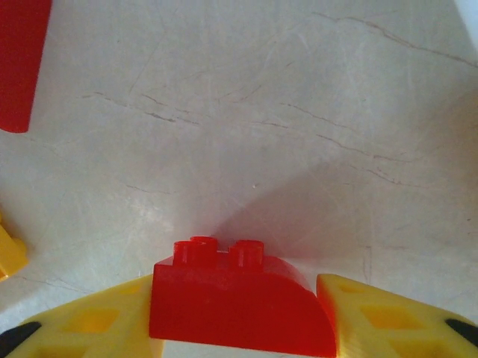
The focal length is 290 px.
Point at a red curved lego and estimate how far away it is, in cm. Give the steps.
Pixel: (241, 297)
Edges: (152, 284), (318, 302)
Size in pixels = sqrt((318 - 152)**2 + (302 - 284)**2) = 167 px
Real size ~ 4.3 cm
Depth = focal length * real size / size in pixels = 290 * 4.3 / 167 = 7.5 cm
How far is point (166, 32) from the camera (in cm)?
8.6
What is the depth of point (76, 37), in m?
0.091
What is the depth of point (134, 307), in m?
0.069
